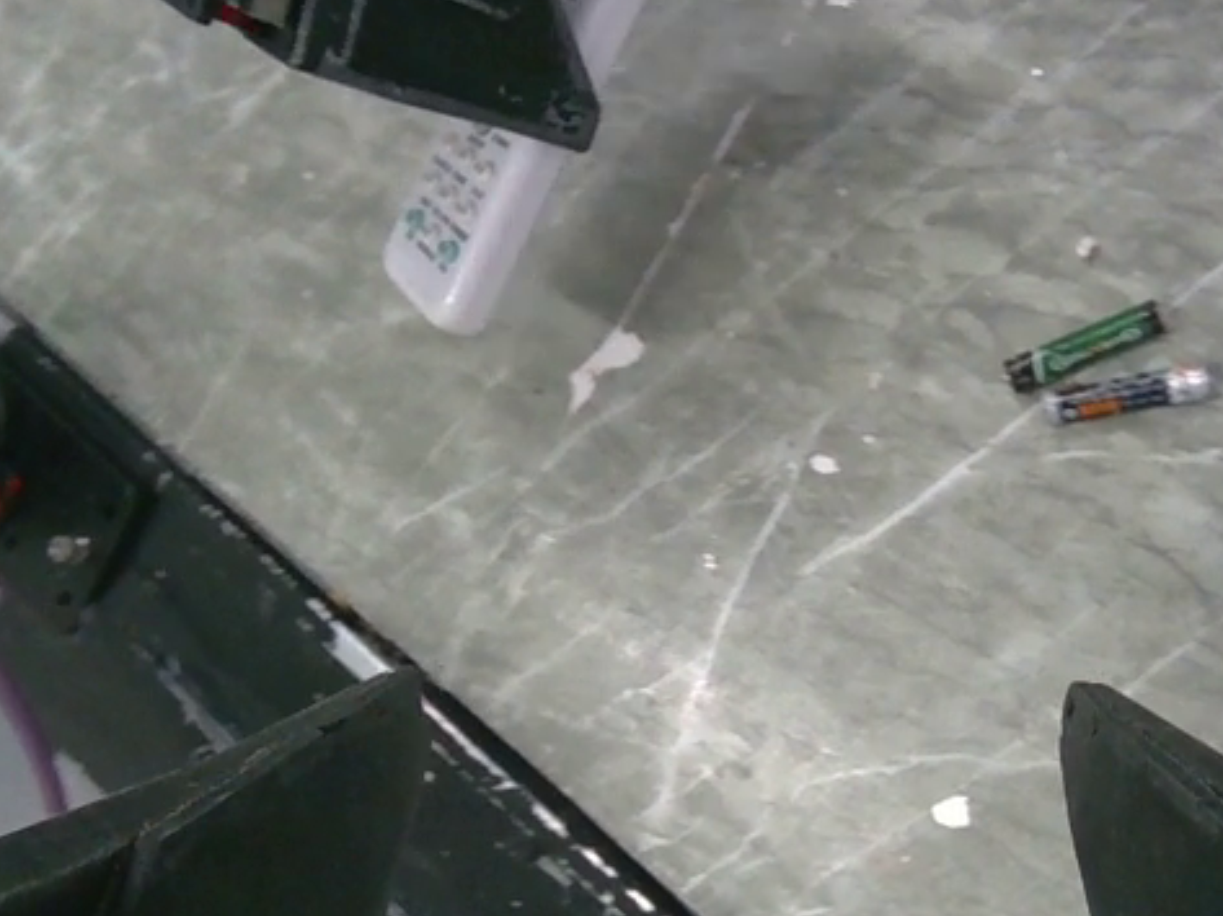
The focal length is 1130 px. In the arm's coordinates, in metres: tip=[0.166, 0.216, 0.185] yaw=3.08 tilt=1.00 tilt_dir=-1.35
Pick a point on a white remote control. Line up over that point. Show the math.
White remote control: pixel (466, 221)
Going straight down, the gripper lands at: (1012, 668)
Gap right in the image ≈ -0.129 m
Gap up in the image ≈ 0.118 m
Image right, in the arm's axes = (cos(yaw), sin(yaw)) = (cos(3.08), sin(3.08)) = (-0.998, 0.062)
Image up, in the arm's axes = (-sin(yaw), cos(yaw)) = (-0.062, -0.998)
Move = gap right × image right + gap up × image up = -0.129 × (-0.998, 0.062) + 0.118 × (-0.062, -0.998) = (0.121, -0.126) m
Goal = tip + move = (0.166, 0.216) + (0.121, -0.126) = (0.287, 0.090) m
Length of the move = √(0.121² + (-0.126)²) = 0.175 m
Lined up before moving (within 0.02 m)? 0.175 ≥ 0.02, so no
